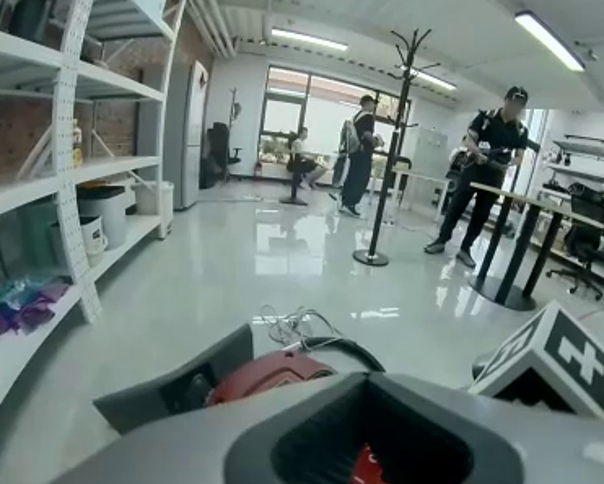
is the point at (347,96) nearer to camera compared to the point at (472,57)
=> no
is the point at (360,215) nearer to camera compared to the point at (494,326)
=> no
is the point at (554,105) nearer to camera compared to the point at (363,312)
=> no
